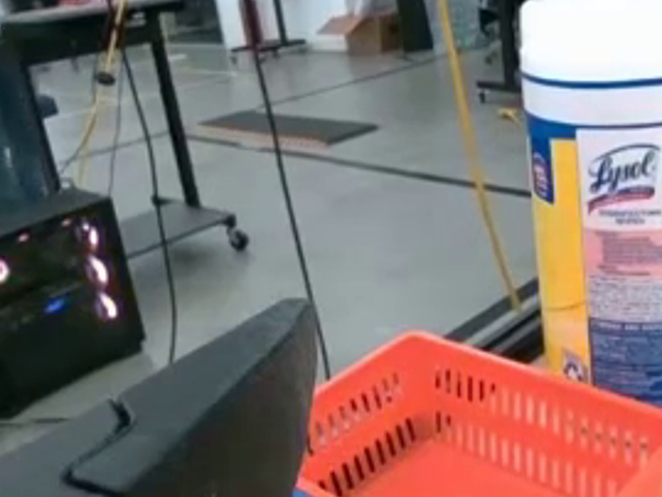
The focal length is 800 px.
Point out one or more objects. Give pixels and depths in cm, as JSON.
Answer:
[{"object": "orange bin", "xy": [478, 458], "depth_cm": 38.7}, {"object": "white jar", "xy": [641, 190], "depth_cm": 31.9}]

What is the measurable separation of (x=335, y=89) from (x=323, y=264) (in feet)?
8.306

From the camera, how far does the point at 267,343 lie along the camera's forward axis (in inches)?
3.64

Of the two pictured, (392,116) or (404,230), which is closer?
(404,230)

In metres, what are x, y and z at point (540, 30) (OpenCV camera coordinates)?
(0.087, -0.090, 0.317)

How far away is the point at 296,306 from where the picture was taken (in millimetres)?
104

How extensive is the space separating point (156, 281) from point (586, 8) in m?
2.493

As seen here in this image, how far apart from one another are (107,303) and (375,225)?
0.954 m

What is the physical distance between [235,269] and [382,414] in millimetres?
2308

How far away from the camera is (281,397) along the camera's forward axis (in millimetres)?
94

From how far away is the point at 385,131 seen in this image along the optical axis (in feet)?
12.833

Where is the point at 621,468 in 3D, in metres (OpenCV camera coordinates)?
(0.120, 0.091, 0.321)

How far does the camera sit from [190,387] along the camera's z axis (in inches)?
3.23

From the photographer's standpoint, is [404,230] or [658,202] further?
[404,230]

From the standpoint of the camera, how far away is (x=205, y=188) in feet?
11.692

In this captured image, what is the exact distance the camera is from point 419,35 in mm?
5589

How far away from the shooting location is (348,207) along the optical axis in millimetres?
3029

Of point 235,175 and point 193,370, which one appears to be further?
point 235,175
